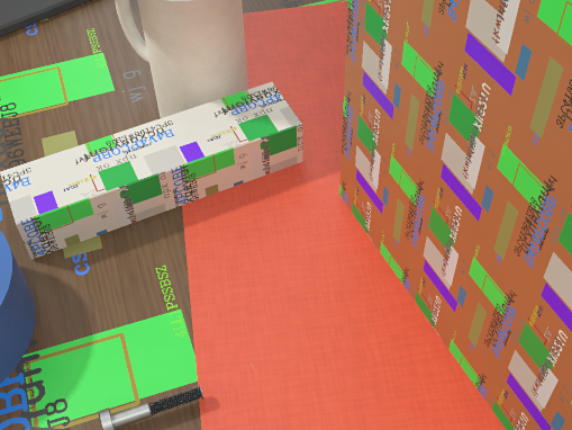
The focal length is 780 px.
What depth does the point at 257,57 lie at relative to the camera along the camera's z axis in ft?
1.980

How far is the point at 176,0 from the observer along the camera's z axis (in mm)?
461

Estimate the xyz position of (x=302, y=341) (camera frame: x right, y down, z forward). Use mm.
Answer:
(9, 71, 442)

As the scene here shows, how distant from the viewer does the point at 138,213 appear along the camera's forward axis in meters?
0.495

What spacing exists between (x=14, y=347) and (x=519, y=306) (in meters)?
0.267

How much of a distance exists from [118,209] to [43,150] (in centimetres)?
10.0

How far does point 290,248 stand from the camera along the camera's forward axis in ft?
1.590

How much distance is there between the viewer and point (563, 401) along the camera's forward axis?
344 millimetres

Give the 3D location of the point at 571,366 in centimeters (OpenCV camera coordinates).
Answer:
(11.7, 6.2, 32.8)

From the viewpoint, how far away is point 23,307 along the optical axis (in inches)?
17.10

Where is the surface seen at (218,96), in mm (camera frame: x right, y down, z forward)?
(-45, -80, 522)

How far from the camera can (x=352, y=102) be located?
438 millimetres

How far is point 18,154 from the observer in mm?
544

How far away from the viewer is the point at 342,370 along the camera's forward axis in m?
0.430
